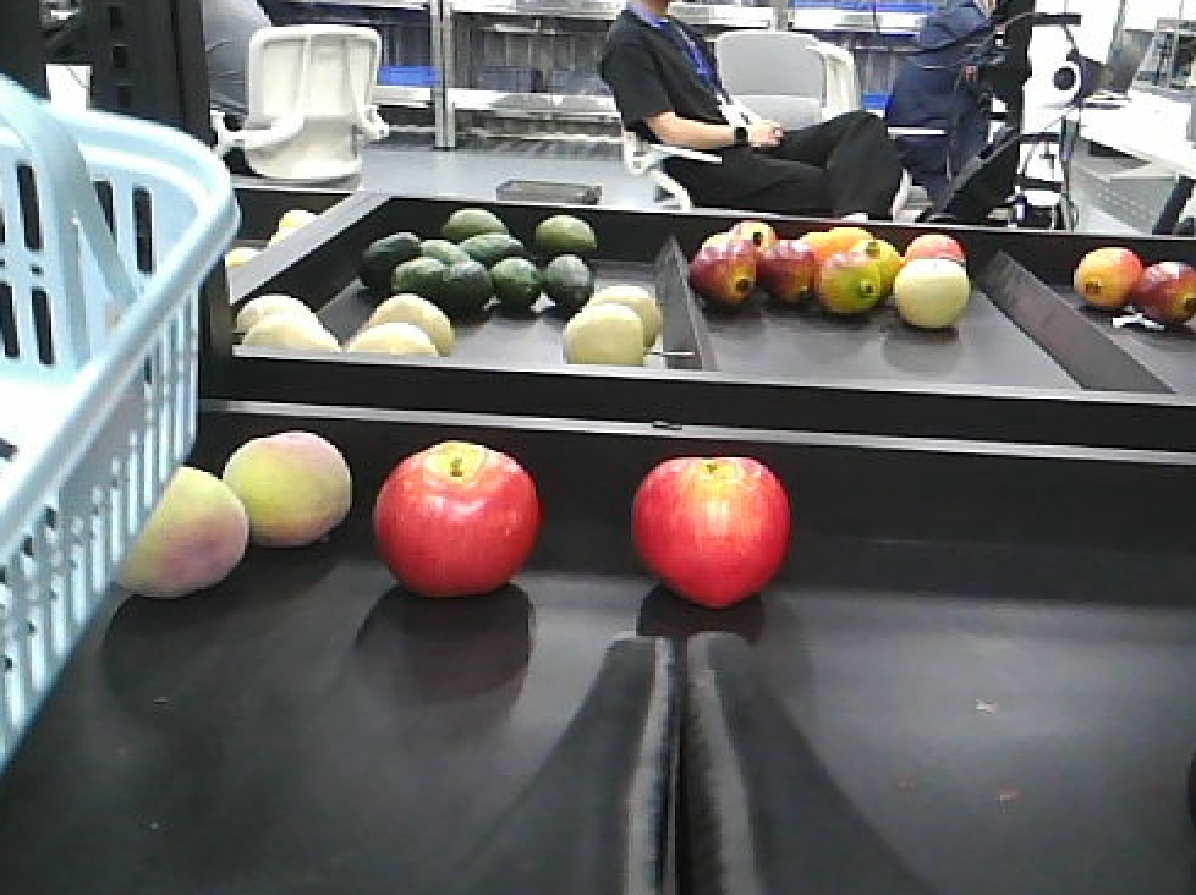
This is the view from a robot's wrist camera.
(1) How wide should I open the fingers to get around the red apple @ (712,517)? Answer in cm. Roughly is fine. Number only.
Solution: 9
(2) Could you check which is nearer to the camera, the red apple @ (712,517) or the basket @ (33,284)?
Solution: basket
